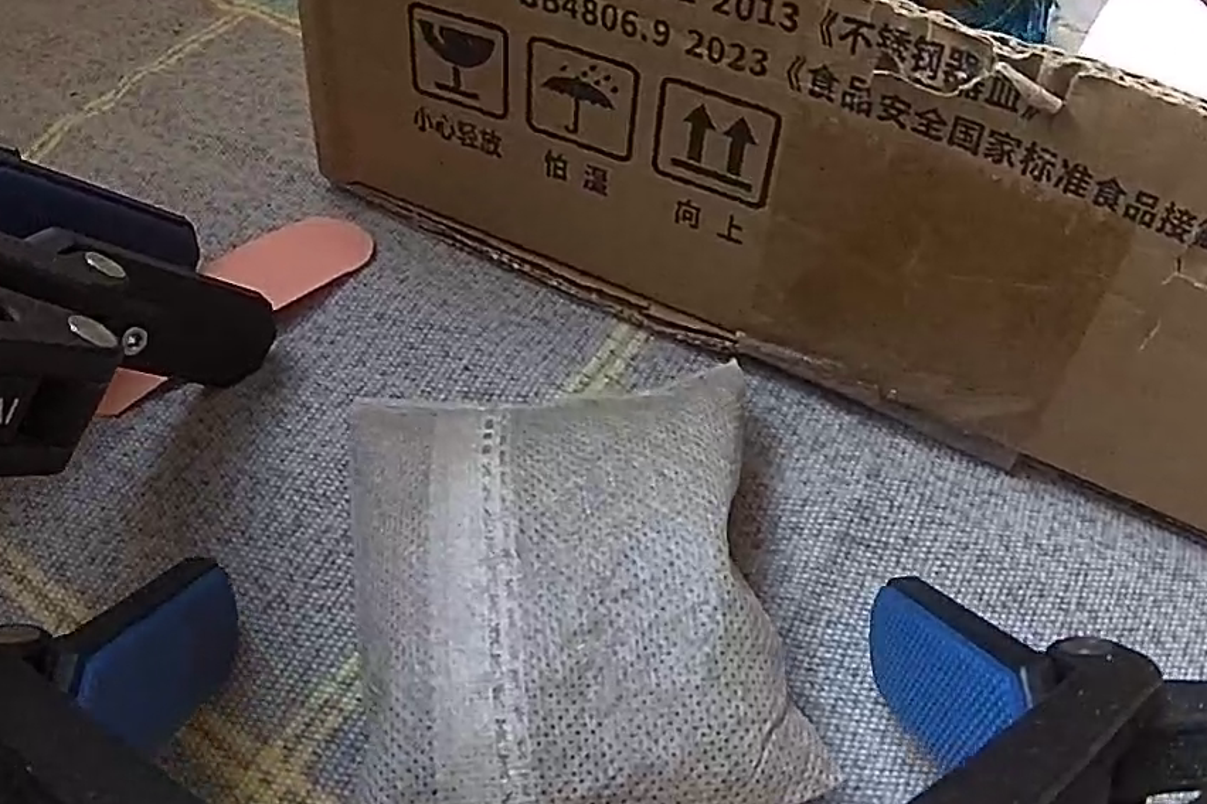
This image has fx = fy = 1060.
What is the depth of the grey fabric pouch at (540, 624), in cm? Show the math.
Actual span ≈ 5.4 cm
Edge pixels: (360, 642), (758, 603)
Apparent span = √((758 - 360)² + (642 - 603)²) = 400 px
Distance from the camera = focal length · actual span / apparent span = 1060 · 5.4 / 400 = 14.3 cm
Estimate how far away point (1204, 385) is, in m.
0.144
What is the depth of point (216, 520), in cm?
16.3
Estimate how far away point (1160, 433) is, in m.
0.154
